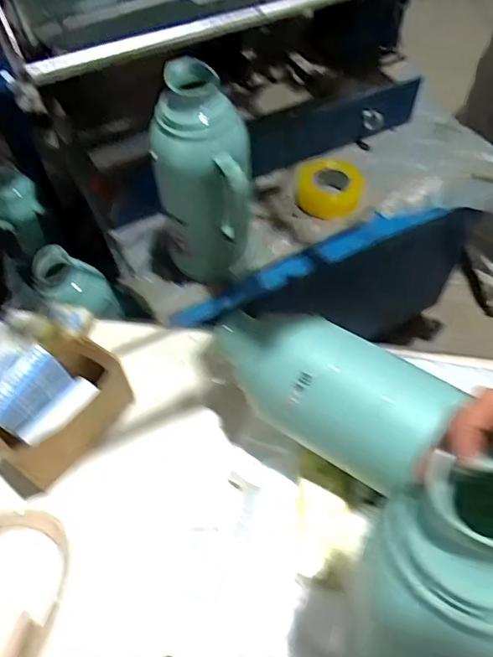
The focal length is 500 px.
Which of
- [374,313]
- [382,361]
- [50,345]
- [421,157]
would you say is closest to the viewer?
[382,361]

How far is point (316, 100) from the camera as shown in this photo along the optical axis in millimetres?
985

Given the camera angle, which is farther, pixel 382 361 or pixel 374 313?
pixel 374 313

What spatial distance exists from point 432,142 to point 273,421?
2.821 feet

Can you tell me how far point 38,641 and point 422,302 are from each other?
130.0 centimetres

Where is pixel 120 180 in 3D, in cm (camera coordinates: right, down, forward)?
(-23.7, -27.8, 94.5)

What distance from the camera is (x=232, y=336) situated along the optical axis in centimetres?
63.9

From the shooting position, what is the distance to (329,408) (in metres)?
0.586

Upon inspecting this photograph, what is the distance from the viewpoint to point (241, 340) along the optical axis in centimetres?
62.7

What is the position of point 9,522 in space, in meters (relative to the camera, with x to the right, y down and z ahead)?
(-0.324, 0.265, 0.688)

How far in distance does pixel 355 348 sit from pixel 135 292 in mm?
525

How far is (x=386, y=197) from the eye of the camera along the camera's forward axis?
1.044 metres

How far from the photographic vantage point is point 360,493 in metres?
0.643

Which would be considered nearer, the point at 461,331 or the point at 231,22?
the point at 231,22

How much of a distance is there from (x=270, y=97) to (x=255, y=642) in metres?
0.924

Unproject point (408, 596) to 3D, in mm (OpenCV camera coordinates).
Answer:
(96, 159, 298)

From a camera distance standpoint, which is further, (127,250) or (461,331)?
(461,331)

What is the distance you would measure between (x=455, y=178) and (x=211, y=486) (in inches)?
31.98

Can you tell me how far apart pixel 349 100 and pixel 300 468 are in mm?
746

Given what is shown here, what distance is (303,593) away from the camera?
1.853ft

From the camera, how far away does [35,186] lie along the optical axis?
1.376 m

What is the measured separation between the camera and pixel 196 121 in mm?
710

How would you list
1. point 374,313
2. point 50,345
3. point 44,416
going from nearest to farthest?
1. point 44,416
2. point 50,345
3. point 374,313
